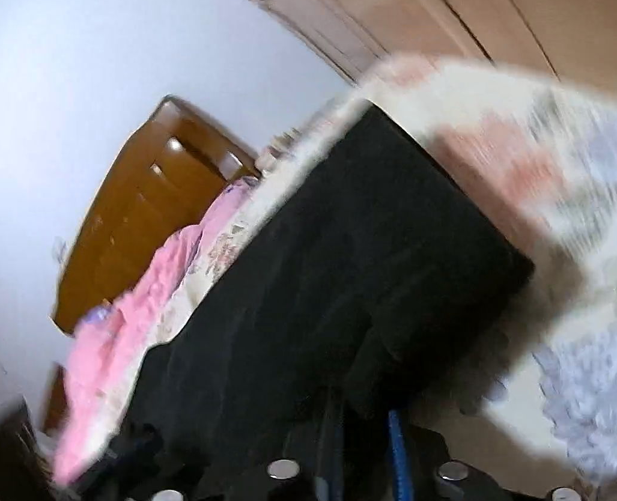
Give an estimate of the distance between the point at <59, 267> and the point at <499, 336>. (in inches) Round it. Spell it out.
one hundred six inches
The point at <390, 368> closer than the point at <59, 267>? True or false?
true
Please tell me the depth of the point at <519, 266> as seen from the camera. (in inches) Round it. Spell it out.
five inches
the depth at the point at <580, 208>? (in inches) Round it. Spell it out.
five inches
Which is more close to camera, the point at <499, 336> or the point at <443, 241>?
the point at <499, 336>
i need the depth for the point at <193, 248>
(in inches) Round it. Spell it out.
fifty-seven inches
